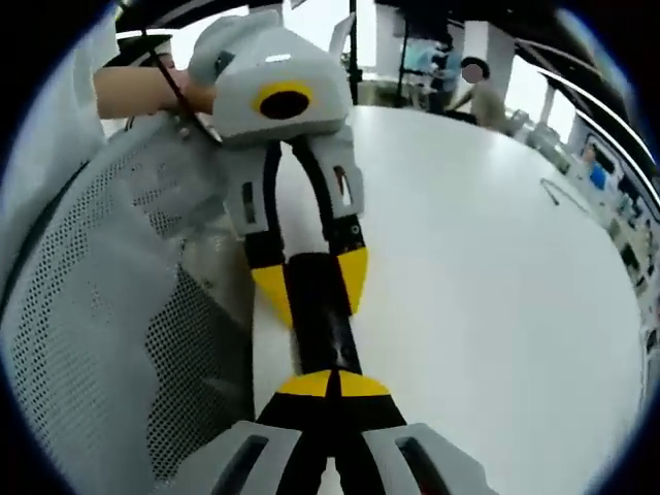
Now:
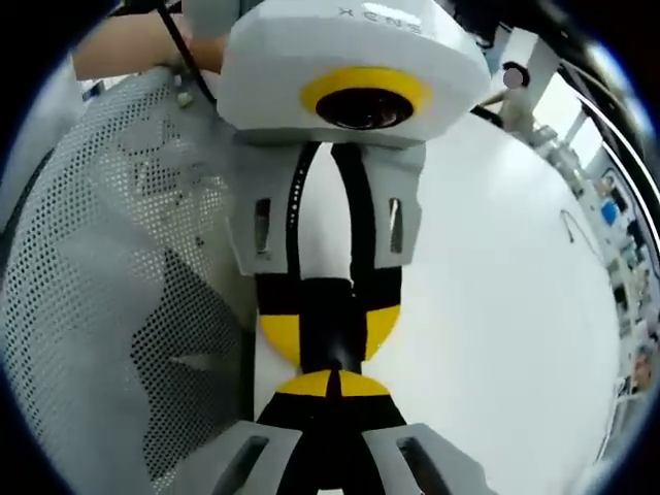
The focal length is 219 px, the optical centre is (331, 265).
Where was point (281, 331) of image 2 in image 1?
[268, 282]
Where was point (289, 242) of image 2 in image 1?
[267, 208]
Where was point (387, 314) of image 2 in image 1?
[353, 256]
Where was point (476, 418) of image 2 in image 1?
[488, 372]
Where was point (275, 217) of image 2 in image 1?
[256, 192]
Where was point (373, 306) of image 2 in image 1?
[340, 250]
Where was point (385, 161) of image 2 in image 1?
[325, 143]
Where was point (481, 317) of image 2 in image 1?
[465, 274]
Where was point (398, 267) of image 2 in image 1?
[353, 215]
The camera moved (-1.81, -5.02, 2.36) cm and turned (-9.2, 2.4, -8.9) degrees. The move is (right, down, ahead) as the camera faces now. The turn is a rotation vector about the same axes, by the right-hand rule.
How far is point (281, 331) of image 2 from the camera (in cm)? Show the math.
Match in image 1: (268, 282)
Lens distortion: small
With the camera's turn undone = (268, 282) rotated by (9.2, -2.4, 8.9) degrees = (259, 236)
Shift in y = 236 - 331 = -95 px
Pixels from centre = 236 - 265 = -29 px
Depth = (focal length * move down - pixels from centre * move ahead) / shift = (219 * (-5.02) - (-29) * 2.36) / (-95) = (-1099.38 - (-68.44)) / (-95) = -1030.94 / (-95) = 10.9 cm
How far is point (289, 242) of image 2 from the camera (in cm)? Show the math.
Match in image 1: (267, 208)
Lens distortion: small
With the camera's turn undone = (267, 208) rotated by (9.2, -2.4, 8.9) degrees = (266, 157)
Shift in y = 157 - 242 = -85 px
Pixels from centre = 157 - 265 = -108 px
Depth = (focal length * move down - pixels from centre * move ahead) / shift = (219 * (-5.02) - (-108) * 2.36) / (-85) = (-1099.38 - (-254.88)) / (-85) = -844.5 / (-85) = 9.9 cm
